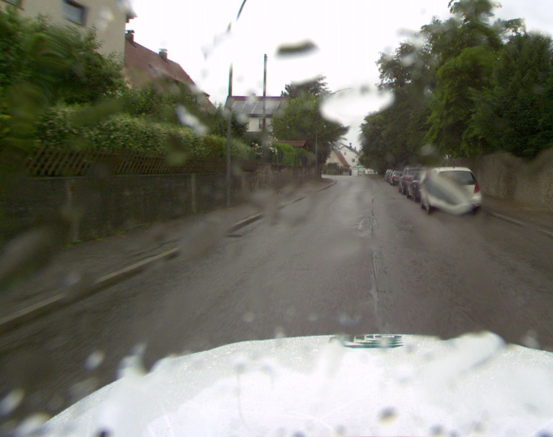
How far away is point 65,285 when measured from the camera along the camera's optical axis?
6.41m

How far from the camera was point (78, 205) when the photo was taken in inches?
384

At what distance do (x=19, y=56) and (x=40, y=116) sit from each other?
1097mm

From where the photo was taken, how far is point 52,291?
6.11 m

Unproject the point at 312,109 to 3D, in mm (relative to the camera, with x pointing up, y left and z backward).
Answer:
(12060, -4173, -49313)

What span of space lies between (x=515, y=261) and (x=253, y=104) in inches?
2183

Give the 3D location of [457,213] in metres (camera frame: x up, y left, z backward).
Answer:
(0.12, -6.03, -14.13)

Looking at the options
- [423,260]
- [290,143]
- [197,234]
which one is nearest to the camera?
[423,260]

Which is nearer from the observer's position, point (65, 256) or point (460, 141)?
point (65, 256)

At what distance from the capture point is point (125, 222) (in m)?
11.3

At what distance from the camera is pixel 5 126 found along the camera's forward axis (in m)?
7.91

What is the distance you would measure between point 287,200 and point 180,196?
7.85 m

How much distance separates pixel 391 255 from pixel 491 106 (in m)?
10.9

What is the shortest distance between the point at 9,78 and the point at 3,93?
0.31 meters

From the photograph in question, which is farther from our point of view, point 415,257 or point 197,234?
point 197,234

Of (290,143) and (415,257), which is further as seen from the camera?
(290,143)

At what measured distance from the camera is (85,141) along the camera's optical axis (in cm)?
1017

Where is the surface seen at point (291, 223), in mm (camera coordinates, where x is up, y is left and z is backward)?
(-115, -518, -12872)

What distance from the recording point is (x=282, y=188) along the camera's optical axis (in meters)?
29.8

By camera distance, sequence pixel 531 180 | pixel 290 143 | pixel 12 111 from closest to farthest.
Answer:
1. pixel 12 111
2. pixel 531 180
3. pixel 290 143

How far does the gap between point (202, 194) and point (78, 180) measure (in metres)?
6.44

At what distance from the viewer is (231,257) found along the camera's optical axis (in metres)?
8.32

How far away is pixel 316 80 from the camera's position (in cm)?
7476
